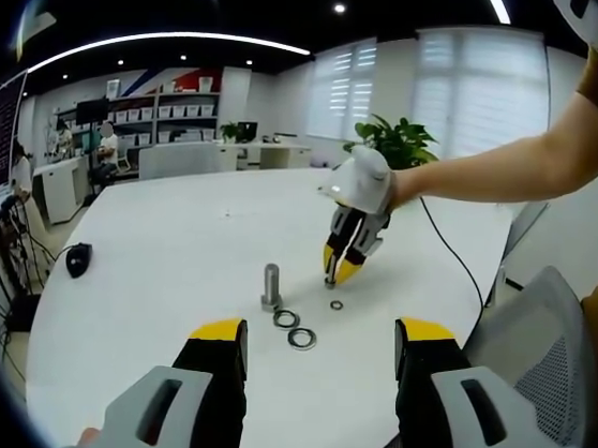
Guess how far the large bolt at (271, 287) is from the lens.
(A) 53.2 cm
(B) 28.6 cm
(B) 28.6 cm
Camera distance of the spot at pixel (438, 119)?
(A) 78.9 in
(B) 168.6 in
(A) 78.9 in
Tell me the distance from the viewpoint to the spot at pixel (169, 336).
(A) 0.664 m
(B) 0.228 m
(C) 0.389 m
(B) 0.228 m
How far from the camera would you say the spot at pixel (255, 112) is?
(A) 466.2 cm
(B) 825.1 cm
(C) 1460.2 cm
(A) 466.2 cm
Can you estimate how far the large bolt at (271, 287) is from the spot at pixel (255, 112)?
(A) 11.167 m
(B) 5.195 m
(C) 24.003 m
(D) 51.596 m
(B) 5.195 m
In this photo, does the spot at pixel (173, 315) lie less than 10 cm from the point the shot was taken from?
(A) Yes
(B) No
(B) No
